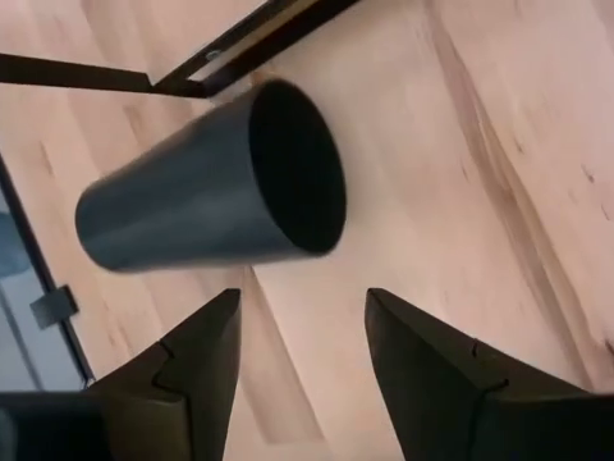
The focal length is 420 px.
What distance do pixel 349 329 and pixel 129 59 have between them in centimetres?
21.3

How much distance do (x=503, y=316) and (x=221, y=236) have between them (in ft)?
0.44

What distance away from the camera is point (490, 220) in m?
0.19

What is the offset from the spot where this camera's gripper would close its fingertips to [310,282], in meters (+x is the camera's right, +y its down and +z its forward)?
(0.001, 0.010, 0.123)

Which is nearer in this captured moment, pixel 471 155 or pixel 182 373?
pixel 182 373

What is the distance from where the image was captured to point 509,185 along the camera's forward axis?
0.18 m

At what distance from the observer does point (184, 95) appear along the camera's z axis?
22.2 centimetres

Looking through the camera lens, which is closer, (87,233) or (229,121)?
(229,121)

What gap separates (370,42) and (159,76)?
100mm

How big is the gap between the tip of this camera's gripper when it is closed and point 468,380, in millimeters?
51

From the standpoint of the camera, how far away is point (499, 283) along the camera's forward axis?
195 mm

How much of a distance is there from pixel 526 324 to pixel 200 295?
7.27 inches

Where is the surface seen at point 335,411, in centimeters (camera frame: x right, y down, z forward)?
(1.6, 10.6, 24.4)

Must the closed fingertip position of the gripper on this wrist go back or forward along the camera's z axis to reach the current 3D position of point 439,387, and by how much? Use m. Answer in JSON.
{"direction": "back", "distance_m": 0.036}

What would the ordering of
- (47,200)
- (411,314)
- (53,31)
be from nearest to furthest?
1. (411,314)
2. (53,31)
3. (47,200)

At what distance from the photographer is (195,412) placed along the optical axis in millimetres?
60

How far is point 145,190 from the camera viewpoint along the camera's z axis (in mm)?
173

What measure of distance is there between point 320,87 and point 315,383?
6.55 inches

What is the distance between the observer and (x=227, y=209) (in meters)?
0.15

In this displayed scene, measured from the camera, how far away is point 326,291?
0.23 metres

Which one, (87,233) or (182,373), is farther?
(87,233)

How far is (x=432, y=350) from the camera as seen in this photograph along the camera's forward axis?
0.246ft

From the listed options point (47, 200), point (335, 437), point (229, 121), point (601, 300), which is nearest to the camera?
point (229, 121)

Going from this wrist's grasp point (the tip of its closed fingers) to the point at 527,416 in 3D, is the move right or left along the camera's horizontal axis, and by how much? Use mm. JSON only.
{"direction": "right", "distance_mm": 27}

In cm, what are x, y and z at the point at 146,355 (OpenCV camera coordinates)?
(-2.7, 2.1, 6.7)

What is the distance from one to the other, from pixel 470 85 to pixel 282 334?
0.539 ft

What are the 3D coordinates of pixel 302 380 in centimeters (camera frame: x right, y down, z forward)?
(-0.3, 9.1, 24.9)
